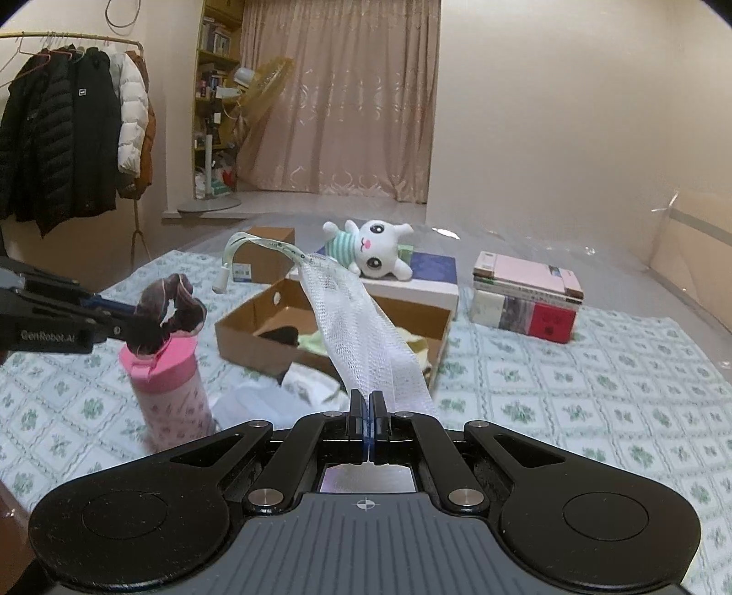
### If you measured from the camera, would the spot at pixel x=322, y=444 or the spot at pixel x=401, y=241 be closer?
The spot at pixel x=322, y=444 is nearer the lens.

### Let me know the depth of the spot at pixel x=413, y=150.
It's about 1.94 m away.

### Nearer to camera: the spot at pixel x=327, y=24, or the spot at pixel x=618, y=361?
The spot at pixel x=618, y=361 is nearer the lens.

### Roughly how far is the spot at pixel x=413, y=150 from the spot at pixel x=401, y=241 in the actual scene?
Looks like 1.51 m.

